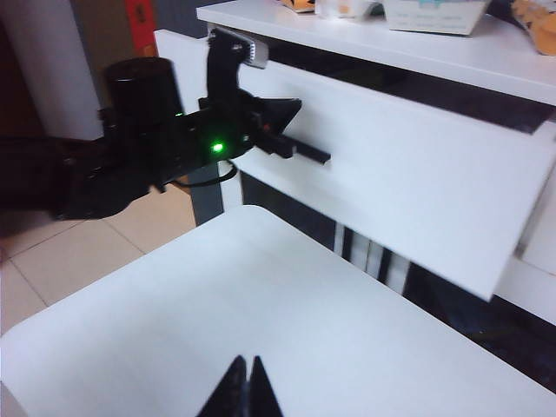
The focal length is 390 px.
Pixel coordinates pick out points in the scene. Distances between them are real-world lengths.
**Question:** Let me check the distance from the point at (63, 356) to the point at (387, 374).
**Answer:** 41.4 centimeters.

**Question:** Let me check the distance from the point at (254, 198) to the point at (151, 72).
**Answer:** 52.3 centimeters.

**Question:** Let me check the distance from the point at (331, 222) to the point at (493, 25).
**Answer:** 38.1 centimeters.

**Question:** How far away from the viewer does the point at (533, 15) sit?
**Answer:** 45.1 centimeters.

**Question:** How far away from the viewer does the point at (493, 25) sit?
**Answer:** 55.4 centimeters.

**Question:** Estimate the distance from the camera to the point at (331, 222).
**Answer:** 70.4 centimeters.

